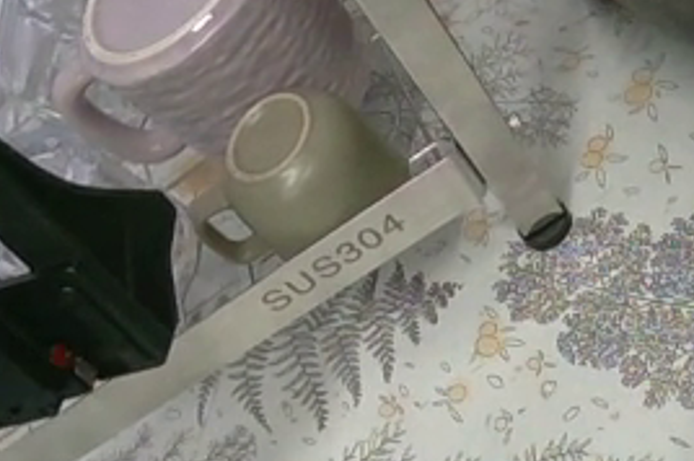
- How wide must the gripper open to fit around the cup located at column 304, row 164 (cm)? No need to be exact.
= 6
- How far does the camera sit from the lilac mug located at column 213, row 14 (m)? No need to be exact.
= 0.38
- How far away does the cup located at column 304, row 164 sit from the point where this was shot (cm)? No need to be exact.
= 37
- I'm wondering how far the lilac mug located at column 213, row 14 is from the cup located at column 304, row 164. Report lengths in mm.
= 68
